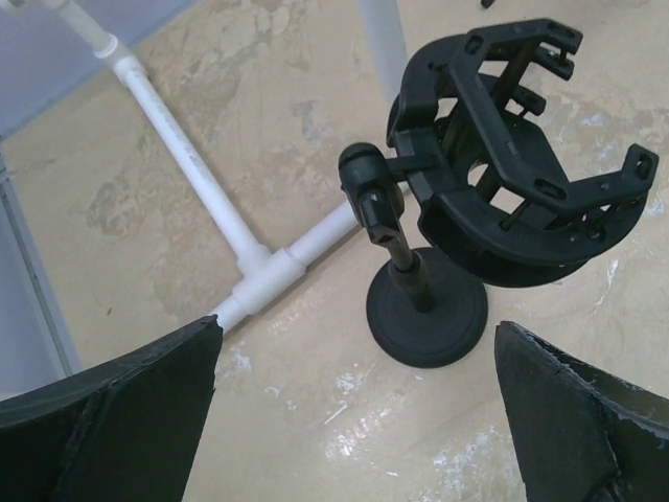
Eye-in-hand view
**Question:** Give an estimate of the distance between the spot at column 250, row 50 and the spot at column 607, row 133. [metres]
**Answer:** 0.418 m.

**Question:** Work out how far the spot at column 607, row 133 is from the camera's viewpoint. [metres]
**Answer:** 0.403 m.

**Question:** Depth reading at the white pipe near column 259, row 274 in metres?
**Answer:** 0.432 m.

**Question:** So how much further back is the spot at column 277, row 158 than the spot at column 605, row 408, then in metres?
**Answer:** 0.432 m.

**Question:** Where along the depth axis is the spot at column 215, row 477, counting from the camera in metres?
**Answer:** 0.423 m.

